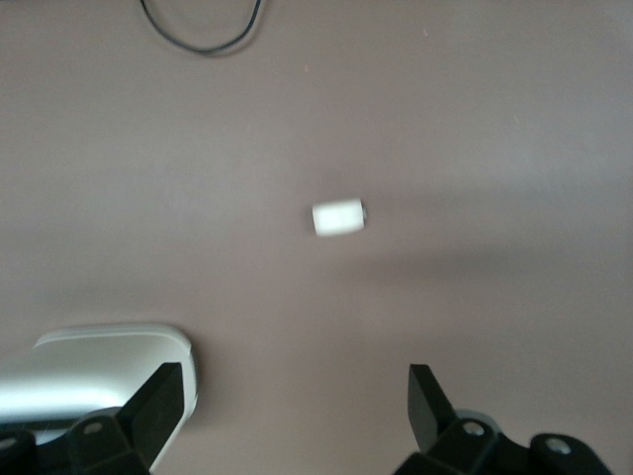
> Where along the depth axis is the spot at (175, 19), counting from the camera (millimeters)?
about 474 millimeters
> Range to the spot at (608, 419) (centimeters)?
about 53.4 centimeters
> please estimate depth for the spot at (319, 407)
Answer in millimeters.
about 537 millimeters
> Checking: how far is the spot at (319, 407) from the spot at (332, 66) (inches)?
about 17.9 inches
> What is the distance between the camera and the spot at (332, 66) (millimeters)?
about 480 millimeters
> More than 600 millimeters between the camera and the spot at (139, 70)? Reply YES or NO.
NO
